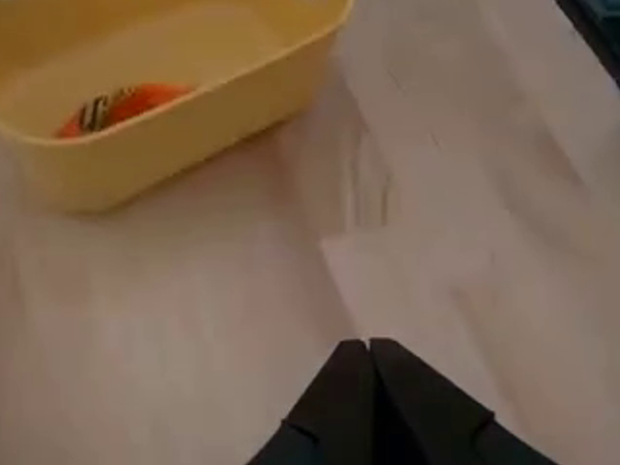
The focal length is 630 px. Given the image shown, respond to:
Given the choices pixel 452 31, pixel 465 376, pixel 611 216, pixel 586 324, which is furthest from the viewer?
pixel 452 31

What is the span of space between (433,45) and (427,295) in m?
0.151

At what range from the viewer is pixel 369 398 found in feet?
0.265

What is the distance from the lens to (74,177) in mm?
226

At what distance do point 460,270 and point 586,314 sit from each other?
57 mm

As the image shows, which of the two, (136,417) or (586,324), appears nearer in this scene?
(136,417)

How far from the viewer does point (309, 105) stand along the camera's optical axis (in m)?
0.306

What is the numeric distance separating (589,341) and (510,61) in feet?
0.531

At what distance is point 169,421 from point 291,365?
0.161ft

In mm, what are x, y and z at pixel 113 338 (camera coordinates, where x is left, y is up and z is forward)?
(73, -39, 231)

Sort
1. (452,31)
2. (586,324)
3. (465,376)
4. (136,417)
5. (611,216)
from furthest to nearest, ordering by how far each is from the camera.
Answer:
1. (452,31)
2. (611,216)
3. (586,324)
4. (465,376)
5. (136,417)

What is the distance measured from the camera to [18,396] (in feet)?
0.707

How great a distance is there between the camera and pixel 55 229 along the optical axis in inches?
9.90

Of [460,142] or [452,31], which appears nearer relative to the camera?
[460,142]

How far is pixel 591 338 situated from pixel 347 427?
0.731ft

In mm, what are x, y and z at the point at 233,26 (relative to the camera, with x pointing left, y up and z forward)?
(38, 103, 318)

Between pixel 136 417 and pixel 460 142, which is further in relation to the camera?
pixel 460 142

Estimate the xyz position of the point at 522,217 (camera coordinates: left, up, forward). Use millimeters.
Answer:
(-97, 6, 290)

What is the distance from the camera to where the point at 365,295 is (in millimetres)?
257

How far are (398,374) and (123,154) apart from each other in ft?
0.547

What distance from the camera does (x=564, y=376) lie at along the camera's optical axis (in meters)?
0.251

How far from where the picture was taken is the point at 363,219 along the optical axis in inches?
10.88

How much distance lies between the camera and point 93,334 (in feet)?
0.759
